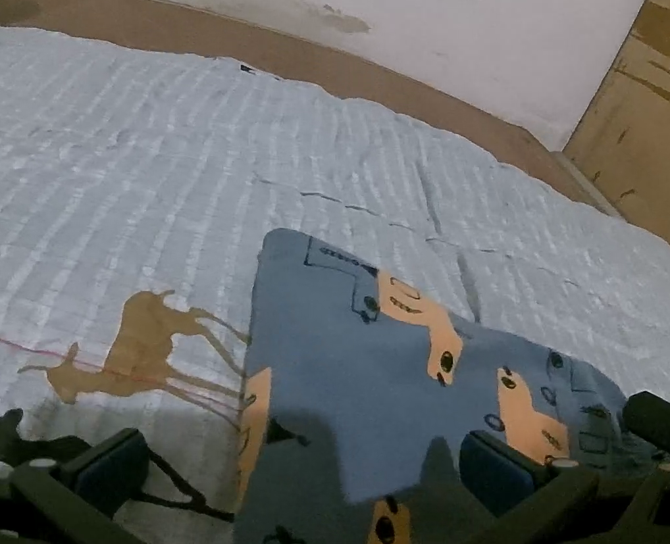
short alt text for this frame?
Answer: Folded patterned blue cloth on a pale bedspread
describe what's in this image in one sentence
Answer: A folded blue-grey cloth with orange and black printed shapes lies on a pale, textured bedspread with animal prints, with dark gripper fingers at the bottom of the frame.
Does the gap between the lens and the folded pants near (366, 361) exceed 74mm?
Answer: Yep
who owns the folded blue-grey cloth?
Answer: Can't tell who owns it from the photo.
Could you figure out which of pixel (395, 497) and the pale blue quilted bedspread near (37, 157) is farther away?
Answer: The pale blue quilted bedspread near (37, 157)
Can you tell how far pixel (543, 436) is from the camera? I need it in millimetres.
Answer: 181mm
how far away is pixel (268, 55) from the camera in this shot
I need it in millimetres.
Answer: 925mm
